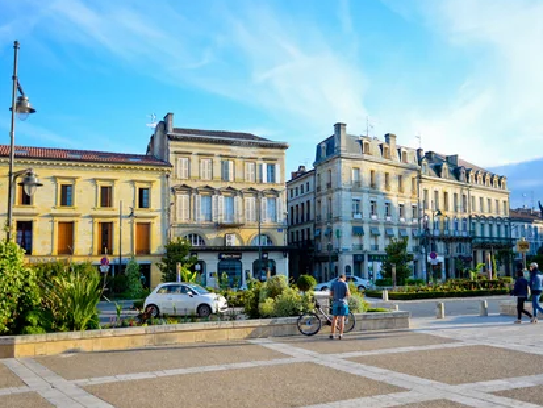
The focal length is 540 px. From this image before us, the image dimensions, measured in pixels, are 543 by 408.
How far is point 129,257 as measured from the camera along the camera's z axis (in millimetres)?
40991

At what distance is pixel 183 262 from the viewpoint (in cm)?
3773

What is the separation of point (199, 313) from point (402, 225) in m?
39.3

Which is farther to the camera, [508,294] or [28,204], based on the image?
[28,204]

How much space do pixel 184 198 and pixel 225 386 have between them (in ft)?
121

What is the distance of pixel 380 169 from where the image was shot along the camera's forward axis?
5516 cm

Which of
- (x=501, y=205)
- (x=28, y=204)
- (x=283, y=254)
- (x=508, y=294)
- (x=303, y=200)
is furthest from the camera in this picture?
(x=501, y=205)

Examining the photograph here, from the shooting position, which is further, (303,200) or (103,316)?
(303,200)

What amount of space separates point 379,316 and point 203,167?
3222cm

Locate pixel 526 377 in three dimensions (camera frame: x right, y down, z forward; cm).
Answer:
(390, 264, 808)

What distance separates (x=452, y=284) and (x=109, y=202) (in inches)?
999

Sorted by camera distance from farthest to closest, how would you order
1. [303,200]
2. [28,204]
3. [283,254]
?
[303,200] > [283,254] > [28,204]

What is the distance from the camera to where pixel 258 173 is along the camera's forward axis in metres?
46.8

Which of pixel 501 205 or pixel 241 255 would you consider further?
pixel 501 205

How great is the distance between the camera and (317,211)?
55671mm

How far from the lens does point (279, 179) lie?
4735 centimetres

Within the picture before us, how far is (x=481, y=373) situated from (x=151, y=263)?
35379 mm

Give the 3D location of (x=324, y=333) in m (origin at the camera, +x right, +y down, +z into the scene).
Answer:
(1.38, 3.40, 14.13)

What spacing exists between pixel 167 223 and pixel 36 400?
117 feet

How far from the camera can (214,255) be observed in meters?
44.7

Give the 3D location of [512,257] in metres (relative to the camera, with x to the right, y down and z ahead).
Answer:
(30.86, 6.83, 67.99)

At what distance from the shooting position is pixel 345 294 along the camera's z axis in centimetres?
1307

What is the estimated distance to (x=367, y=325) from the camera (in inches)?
576
